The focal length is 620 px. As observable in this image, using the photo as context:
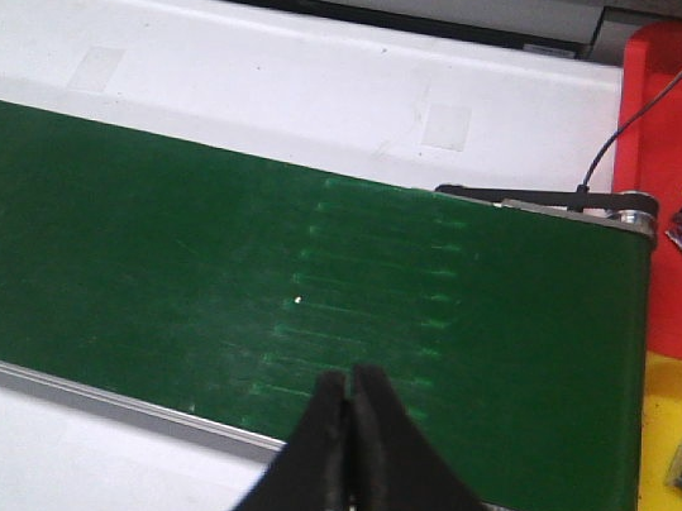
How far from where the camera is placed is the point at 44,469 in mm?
344

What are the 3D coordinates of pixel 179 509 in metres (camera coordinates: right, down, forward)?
(-0.085, 0.133, 0.332)

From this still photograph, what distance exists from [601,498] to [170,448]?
8.67 inches

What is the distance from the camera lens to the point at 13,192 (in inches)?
13.77

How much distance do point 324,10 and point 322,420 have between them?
47.9 centimetres

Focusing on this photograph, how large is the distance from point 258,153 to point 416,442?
37.8cm

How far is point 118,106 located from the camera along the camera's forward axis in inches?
18.64

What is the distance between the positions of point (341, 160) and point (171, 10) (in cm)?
21.6

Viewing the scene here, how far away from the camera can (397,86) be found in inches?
18.48

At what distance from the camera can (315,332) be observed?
301 millimetres

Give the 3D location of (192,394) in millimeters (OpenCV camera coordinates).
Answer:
(-68, 64, 289)

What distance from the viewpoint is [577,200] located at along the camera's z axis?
337 millimetres

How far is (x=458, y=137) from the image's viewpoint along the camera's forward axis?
0.44 metres

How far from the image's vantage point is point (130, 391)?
0.29 m

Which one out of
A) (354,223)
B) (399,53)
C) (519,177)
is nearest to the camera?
(354,223)

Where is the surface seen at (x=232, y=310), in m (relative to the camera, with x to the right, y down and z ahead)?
(-0.054, 0.027, 0.309)

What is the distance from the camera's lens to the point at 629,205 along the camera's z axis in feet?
1.07

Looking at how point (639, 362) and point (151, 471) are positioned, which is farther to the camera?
point (151, 471)

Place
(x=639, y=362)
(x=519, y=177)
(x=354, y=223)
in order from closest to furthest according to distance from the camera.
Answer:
1. (x=639, y=362)
2. (x=354, y=223)
3. (x=519, y=177)

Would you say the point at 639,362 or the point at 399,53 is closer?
the point at 639,362

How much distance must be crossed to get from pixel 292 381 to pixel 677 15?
351mm

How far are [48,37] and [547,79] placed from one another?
15.72 inches
